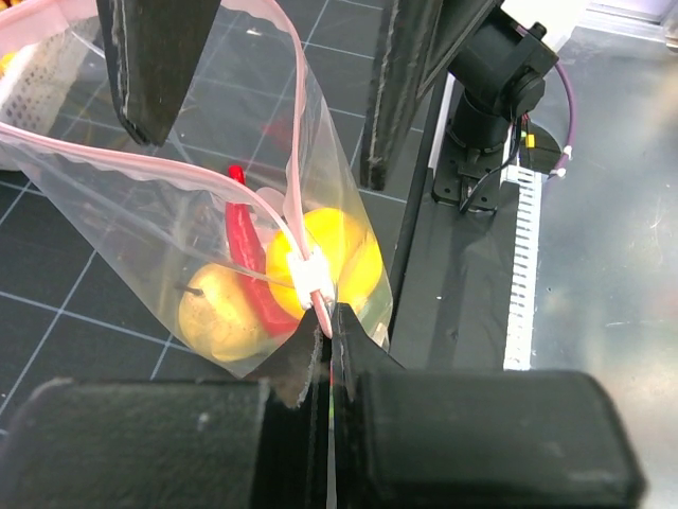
1. Is the gap between the camera and the spot at pixel 556,291 smaller than 30cm? True or false?
false
2. The spot at pixel 121,150 is how far from the camera?
46.1cm
3. the depth at the spot at pixel 514,244?
42.8cm
4. How far would I have to move to get from the spot at pixel 121,150 to the spot at pixel 514,244 in a straight line?
43.9cm
5. Taking depth into account, what's the distance between the spot at pixel 610,250 and the spot at pixel 648,185?
11.0cm
